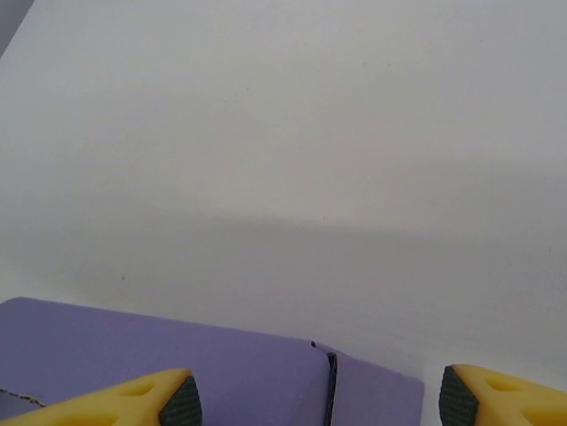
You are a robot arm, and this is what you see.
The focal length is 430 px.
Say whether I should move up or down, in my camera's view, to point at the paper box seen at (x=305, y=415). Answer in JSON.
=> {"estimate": "down"}
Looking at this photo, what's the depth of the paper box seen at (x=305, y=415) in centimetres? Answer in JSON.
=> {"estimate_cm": 10.2}
